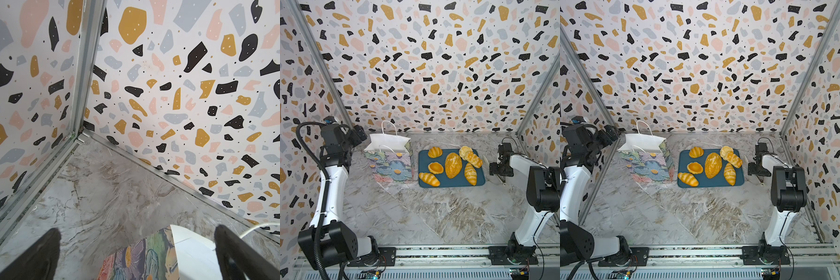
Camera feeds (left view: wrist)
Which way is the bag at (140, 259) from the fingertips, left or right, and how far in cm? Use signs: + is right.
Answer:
0.7
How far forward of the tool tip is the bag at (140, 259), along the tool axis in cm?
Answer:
6.0
